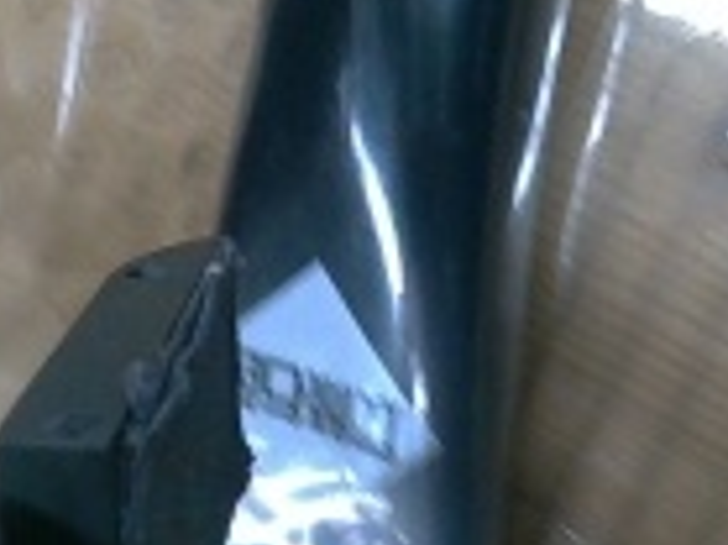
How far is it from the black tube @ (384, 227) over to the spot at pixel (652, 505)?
It comes to 5.9 cm.

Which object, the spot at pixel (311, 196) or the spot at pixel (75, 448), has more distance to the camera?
The spot at pixel (311, 196) is more distant.

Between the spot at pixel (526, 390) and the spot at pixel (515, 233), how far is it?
Around 2.8 cm, point to point.

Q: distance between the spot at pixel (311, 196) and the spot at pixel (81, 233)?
~7.1 cm

